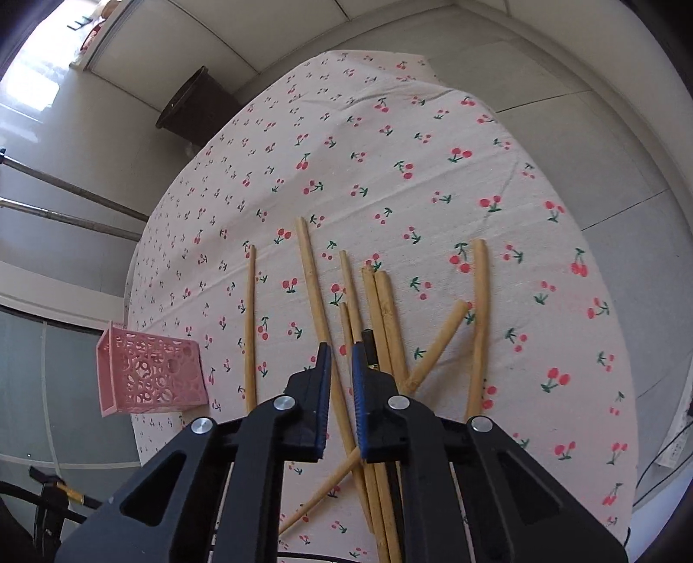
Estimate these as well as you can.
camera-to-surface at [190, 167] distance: 13.5 in
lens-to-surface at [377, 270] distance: 6.6 in
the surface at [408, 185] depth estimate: 6.6 in
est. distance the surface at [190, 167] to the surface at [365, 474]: 17.6 in
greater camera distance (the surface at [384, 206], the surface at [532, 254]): The surface at [384, 206]
